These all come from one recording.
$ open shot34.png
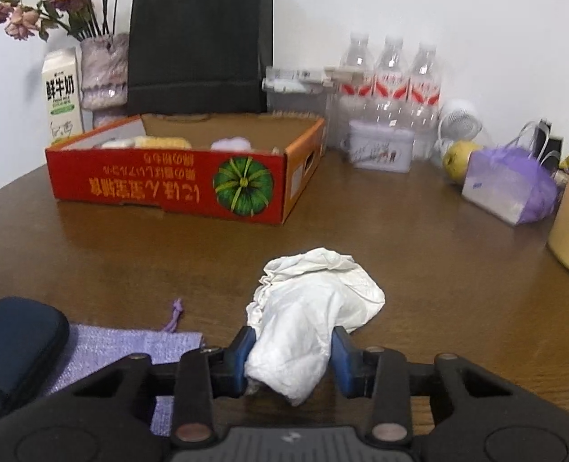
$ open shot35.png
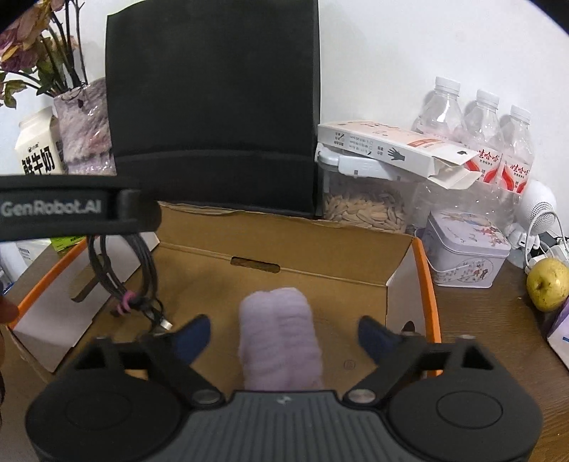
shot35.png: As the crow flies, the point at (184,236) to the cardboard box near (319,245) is 6 inches.
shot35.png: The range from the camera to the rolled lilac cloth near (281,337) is 7 inches.
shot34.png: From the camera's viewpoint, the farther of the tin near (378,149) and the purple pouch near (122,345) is the tin.
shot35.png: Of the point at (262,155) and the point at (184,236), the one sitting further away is the point at (184,236).
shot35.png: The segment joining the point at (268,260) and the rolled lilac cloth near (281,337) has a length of 5 inches.
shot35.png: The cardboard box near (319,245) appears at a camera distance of 10 inches.
